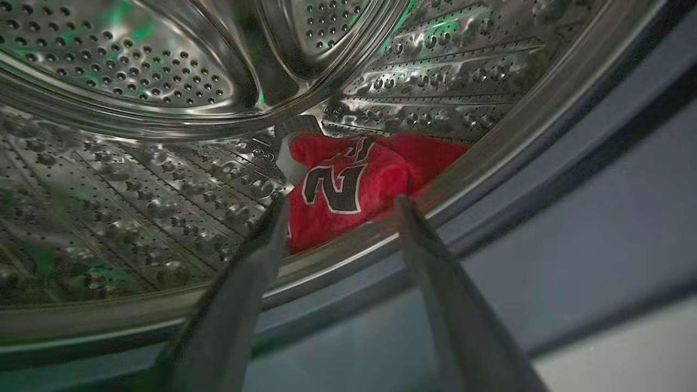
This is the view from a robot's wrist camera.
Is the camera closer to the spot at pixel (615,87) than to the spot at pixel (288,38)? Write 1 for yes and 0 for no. 1
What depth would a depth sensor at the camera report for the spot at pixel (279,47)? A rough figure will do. Its depth is about 36 centimetres.
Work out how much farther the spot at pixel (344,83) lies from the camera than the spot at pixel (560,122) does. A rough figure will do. That's about 27 centimetres.
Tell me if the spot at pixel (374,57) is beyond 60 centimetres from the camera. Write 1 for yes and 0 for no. 0
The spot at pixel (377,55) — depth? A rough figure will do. About 37 centimetres.
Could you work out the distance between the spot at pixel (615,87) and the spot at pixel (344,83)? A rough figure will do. It comes to 33 centimetres.
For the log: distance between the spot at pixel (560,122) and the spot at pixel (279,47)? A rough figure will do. My estimate is 34 centimetres.
